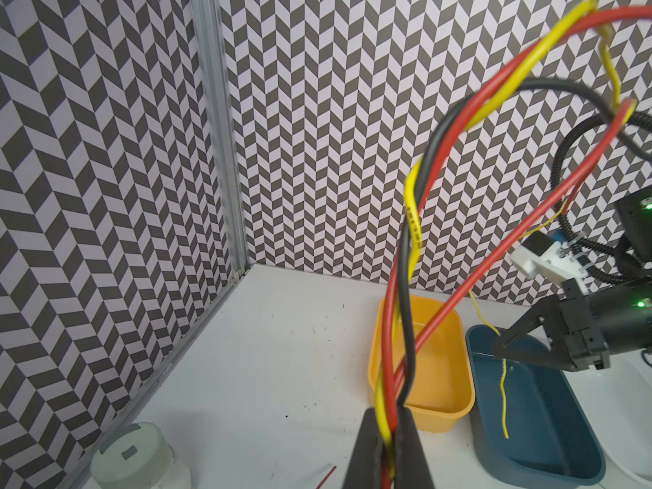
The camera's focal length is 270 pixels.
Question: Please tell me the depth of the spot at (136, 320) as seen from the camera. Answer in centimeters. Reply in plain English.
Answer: Relative to the camera, the spot at (136, 320) sits at a depth of 49.5 cm.

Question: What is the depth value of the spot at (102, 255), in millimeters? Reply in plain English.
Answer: From the viewpoint of this photo, the spot at (102, 255) is 430 mm away.

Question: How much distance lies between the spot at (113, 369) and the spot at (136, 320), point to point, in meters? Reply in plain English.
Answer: From the spot at (113, 369) to the spot at (136, 320) it is 0.069 m.

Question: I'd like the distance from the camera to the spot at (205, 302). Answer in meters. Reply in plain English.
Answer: Seen from the camera, the spot at (205, 302) lies at a depth of 0.661 m.

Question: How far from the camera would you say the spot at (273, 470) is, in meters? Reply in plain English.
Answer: The range from the camera to the spot at (273, 470) is 0.350 m.

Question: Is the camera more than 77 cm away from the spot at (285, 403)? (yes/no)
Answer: No

